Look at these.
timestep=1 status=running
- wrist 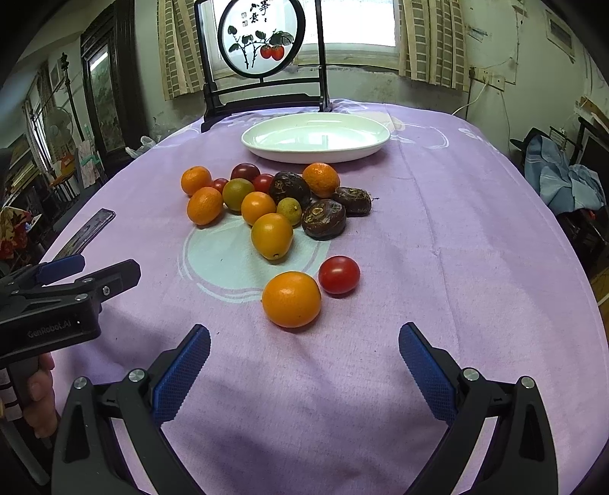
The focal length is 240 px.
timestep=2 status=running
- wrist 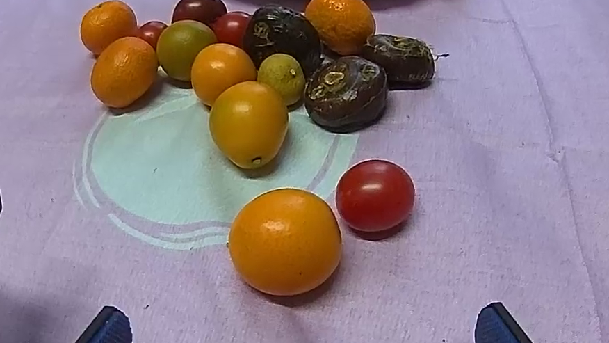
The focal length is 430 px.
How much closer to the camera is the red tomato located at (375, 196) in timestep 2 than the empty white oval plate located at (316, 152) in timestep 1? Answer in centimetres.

12

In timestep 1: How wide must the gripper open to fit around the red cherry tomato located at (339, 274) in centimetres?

3

